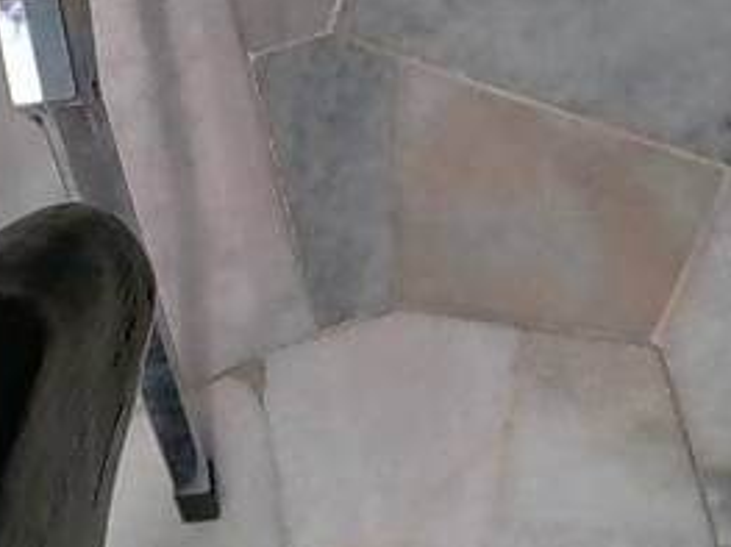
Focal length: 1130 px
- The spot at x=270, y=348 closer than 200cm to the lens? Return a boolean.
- True
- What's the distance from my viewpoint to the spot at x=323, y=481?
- I'd estimate 65.9cm.
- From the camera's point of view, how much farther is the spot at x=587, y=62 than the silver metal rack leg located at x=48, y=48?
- 35.0cm behind.
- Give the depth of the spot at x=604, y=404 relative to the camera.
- Somewhere near 67.6cm.
